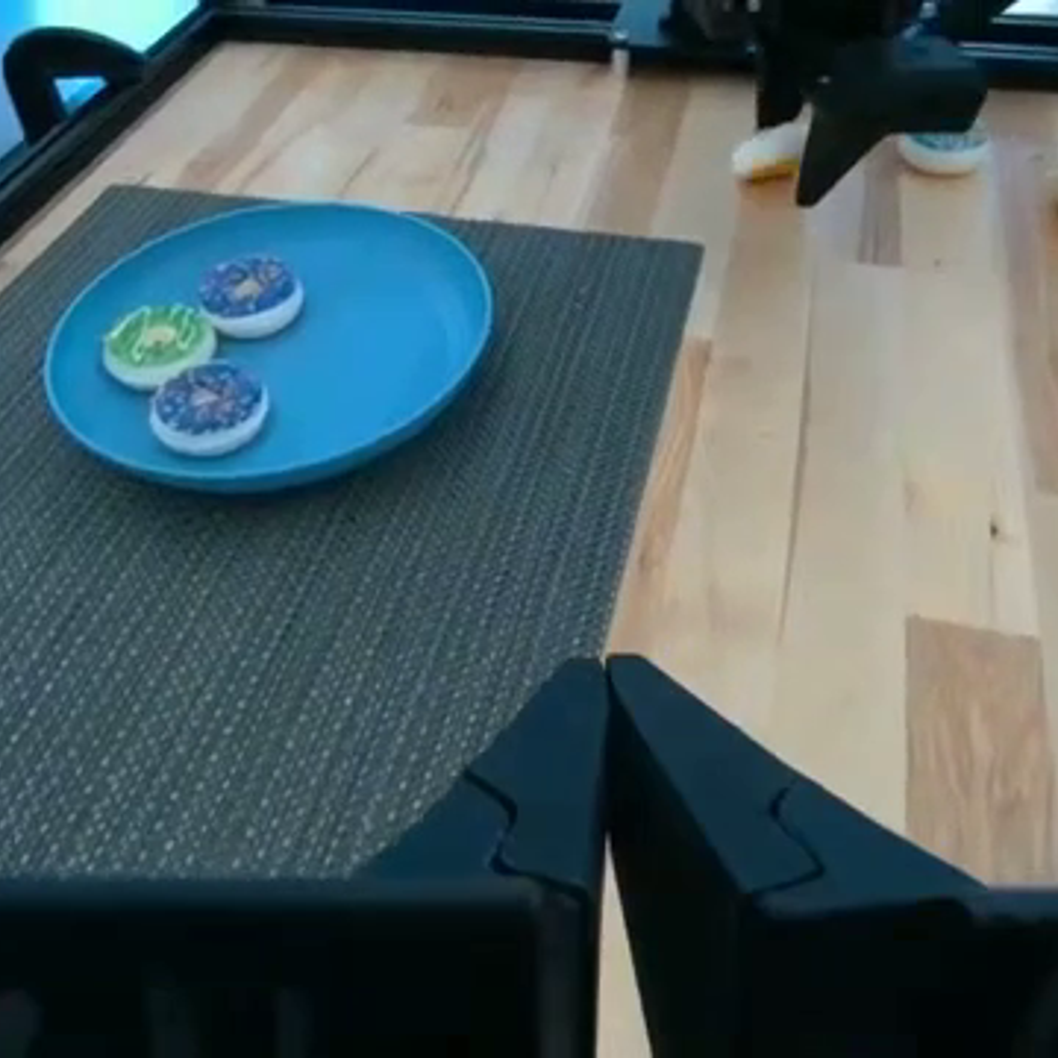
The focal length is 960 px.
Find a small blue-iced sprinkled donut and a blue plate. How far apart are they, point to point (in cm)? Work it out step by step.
Small blue-iced sprinkled donut: pixel (213, 398), depth ≈ 40.4 cm
Blue plate: pixel (371, 362), depth ≈ 43.7 cm
Gap in the image plane ≈ 6.6 cm
Depth gap = 43.7 − 40.4 = 3.3 cm
Distance = √(gap in the image plane² + depth gap²) = √(6.6² + 3.3²) = 7.4 cm
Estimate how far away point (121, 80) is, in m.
0.635
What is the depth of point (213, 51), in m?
0.699
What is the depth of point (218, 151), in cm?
59.6
